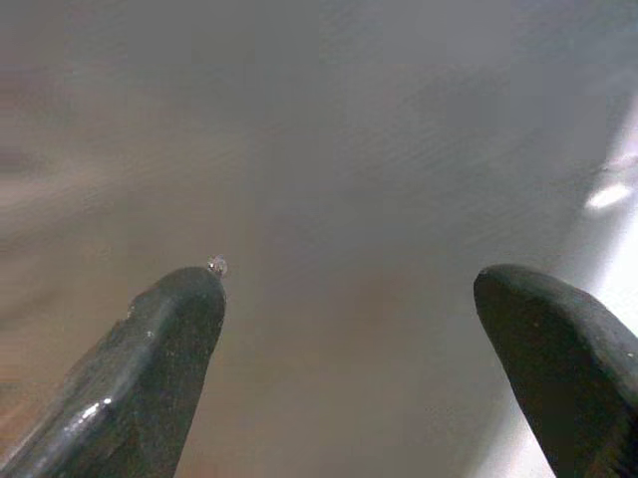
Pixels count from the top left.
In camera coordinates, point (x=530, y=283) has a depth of 0.082 m.
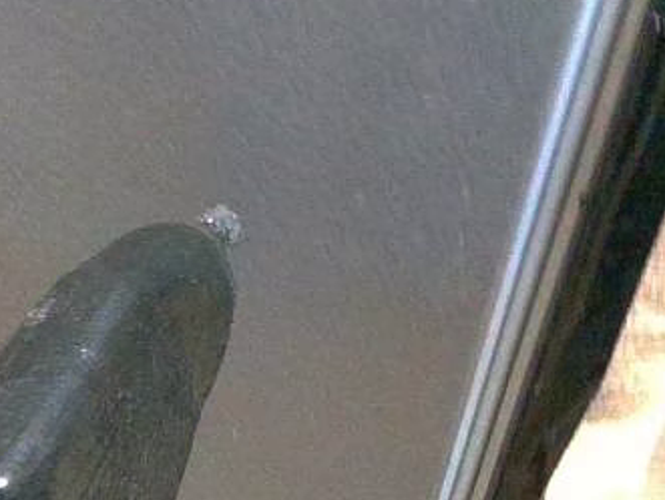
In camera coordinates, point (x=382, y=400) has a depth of 0.183 m.
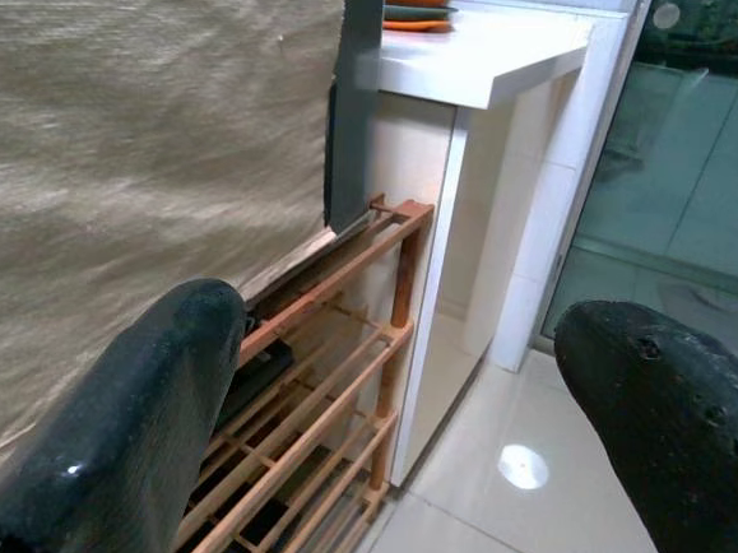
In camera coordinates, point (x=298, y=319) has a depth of 0.427 m.
